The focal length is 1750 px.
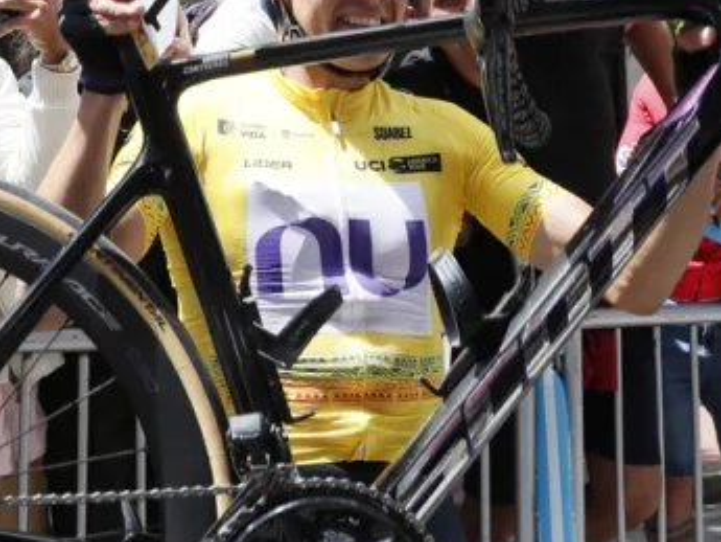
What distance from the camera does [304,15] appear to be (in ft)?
10.1

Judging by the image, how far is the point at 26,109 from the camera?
3.60 meters

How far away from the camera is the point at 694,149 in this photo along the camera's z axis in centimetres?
273

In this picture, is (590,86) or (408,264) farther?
(590,86)

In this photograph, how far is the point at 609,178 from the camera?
455 centimetres

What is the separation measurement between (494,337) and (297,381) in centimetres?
37

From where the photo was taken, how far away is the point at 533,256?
10.2 feet

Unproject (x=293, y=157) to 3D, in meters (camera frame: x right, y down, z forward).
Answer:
(-0.12, -0.20, 3.02)

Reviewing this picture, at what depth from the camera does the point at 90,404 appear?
11.6 ft

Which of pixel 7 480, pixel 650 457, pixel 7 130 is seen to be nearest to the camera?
pixel 7 480

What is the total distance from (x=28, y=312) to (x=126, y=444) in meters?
0.81

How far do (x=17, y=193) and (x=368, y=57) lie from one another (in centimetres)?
68

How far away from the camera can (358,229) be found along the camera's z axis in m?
3.00

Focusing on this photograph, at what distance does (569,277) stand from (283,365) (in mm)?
475

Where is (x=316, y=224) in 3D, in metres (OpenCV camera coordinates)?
(-0.07, -0.08, 2.98)

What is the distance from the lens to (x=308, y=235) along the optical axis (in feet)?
9.76

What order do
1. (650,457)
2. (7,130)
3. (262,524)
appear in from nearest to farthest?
1. (262,524)
2. (7,130)
3. (650,457)

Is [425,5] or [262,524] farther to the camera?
[425,5]

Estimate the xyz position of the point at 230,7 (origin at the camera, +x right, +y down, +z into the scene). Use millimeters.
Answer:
(-317, -643, 4241)

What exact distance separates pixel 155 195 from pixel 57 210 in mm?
184

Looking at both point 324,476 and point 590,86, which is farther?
point 590,86

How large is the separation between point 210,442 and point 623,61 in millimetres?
3814

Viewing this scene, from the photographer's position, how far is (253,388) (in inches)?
107
